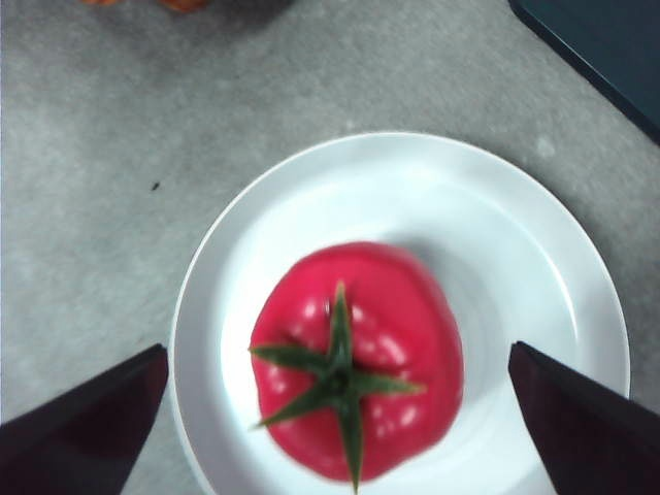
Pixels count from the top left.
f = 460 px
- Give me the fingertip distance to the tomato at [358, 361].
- I'd put it at 0.022m.
